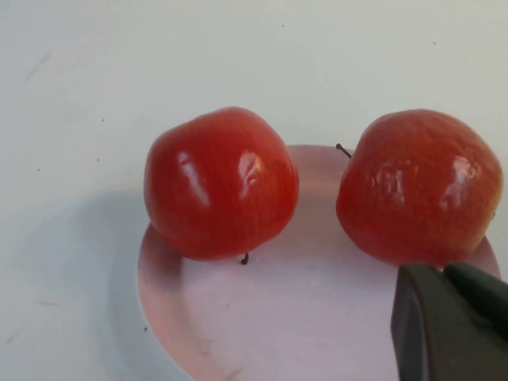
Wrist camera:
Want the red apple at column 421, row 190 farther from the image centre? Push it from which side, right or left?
Left.

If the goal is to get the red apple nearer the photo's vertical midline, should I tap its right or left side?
Right.

